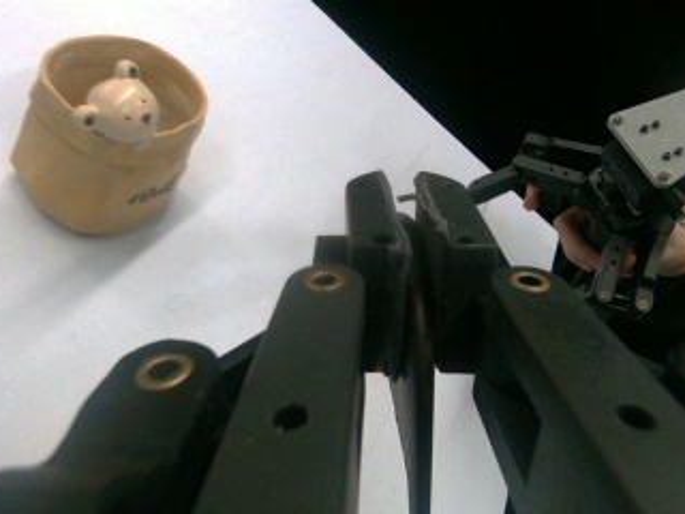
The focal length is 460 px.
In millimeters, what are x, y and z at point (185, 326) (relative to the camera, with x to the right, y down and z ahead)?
(-88, 39, 266)

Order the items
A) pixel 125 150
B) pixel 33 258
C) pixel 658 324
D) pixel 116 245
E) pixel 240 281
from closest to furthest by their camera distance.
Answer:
pixel 125 150, pixel 33 258, pixel 116 245, pixel 240 281, pixel 658 324

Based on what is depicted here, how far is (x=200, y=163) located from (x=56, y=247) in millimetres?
114

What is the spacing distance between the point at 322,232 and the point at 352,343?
297mm

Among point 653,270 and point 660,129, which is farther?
point 653,270

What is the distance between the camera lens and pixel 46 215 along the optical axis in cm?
25.9

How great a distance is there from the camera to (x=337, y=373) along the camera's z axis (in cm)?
6.0

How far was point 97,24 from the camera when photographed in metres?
0.352

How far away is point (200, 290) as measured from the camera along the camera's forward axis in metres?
0.284

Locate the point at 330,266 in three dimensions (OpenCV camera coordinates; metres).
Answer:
(-0.002, 0.002, 0.086)

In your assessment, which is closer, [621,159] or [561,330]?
[561,330]

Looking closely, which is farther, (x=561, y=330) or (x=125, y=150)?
(x=125, y=150)

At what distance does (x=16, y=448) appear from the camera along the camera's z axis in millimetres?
202

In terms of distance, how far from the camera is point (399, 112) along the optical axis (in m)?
0.524

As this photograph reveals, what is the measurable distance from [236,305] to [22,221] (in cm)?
12.0

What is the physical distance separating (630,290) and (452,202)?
0.250 meters

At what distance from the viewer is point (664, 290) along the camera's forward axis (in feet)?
1.108

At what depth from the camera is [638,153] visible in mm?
258

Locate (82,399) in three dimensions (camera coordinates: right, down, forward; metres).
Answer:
(-0.121, 0.067, 0.223)

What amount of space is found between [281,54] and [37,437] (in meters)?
0.382

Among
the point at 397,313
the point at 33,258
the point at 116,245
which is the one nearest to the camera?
the point at 397,313

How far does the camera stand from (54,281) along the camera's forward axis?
24.4 cm

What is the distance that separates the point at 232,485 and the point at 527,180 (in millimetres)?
331
